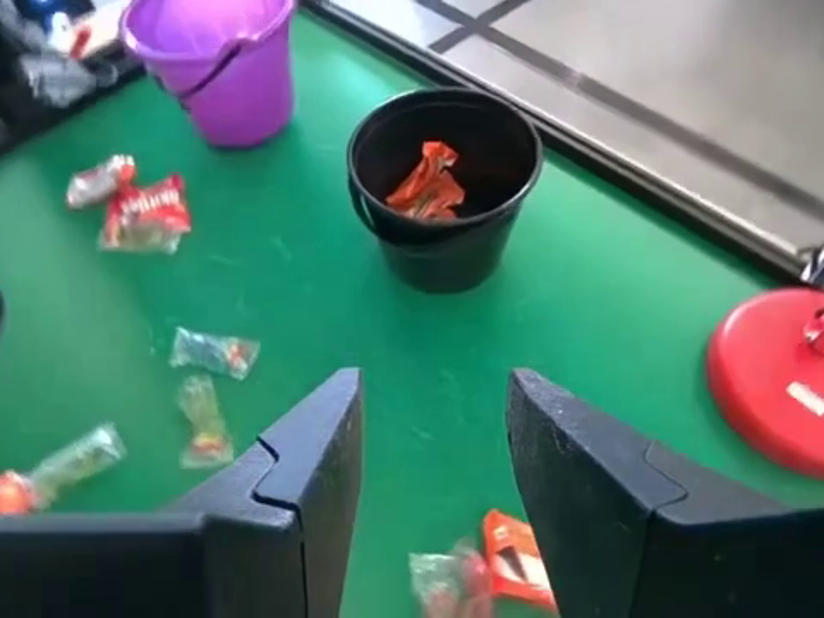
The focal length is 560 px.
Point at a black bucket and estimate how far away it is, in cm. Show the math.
Position in the image: (442, 254)
Edge pixels: (393, 268), (474, 92)
Apparent size = √((474 - 393)² + (268 - 92)²) = 194 px
True size ≈ 15.9 cm
Depth = focal length · true size / apparent size = 560 · 15.9 / 194 = 45.9 cm
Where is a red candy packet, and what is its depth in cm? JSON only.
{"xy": [519, 574], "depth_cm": 35.4}
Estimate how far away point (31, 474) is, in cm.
42.8
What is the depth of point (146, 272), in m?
0.53
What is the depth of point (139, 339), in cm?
48.8
